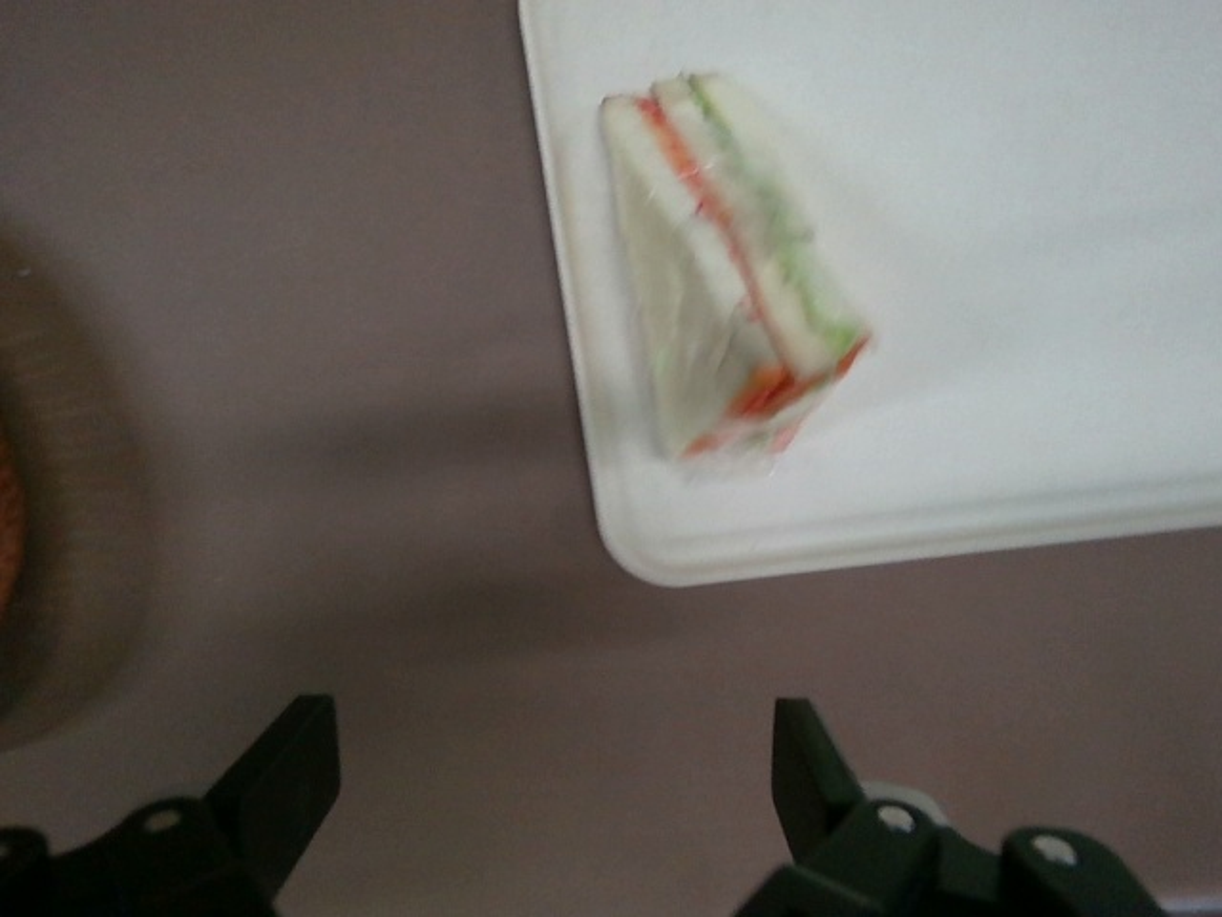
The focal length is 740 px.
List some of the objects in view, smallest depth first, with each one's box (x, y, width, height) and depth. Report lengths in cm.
- wrapped sandwich: [601, 75, 268, 382], 24.8 cm
- white tray: [521, 0, 701, 585], 28.9 cm

